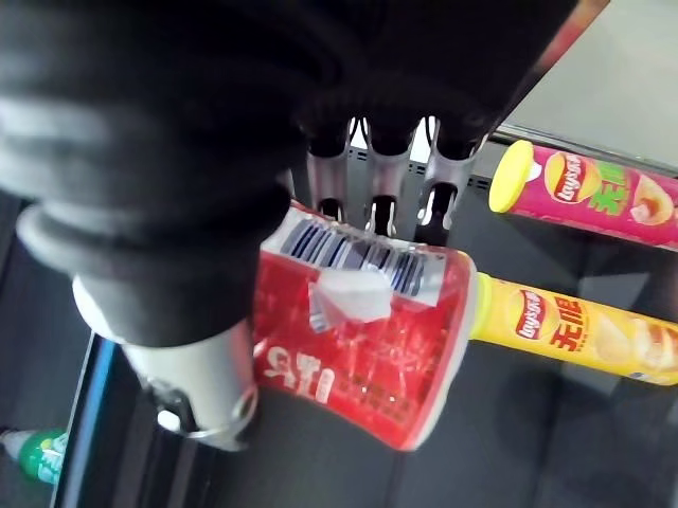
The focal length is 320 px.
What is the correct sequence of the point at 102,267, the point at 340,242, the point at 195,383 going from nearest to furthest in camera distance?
the point at 102,267, the point at 195,383, the point at 340,242

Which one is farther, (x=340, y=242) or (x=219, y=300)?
(x=340, y=242)

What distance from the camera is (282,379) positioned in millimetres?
99

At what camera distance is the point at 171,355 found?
68 mm

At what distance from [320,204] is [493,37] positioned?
0.338 feet

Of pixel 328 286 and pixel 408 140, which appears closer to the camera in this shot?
pixel 328 286

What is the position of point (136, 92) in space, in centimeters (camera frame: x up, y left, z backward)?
(2.1, 2.4, -3.9)

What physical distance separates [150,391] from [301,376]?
0.041 m

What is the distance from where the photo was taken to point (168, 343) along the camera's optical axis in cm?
6.6

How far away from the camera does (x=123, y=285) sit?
0.183 feet

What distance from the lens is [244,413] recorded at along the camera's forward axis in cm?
8.5

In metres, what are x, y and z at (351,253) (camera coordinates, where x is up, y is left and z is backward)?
(0.004, -0.007, -0.103)

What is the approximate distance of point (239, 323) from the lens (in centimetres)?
7.4

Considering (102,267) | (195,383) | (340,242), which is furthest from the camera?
(340,242)

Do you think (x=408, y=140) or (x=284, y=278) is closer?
(x=284, y=278)

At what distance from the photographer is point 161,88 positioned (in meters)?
0.040

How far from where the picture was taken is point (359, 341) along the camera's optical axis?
0.095 metres

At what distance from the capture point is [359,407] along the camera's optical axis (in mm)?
100

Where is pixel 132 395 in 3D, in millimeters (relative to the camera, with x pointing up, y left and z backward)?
(-93, 143, -231)

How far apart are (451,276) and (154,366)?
0.083 m

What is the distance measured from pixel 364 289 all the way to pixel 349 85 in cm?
5.4

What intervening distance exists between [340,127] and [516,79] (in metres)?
0.067

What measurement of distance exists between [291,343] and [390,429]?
0.136ft
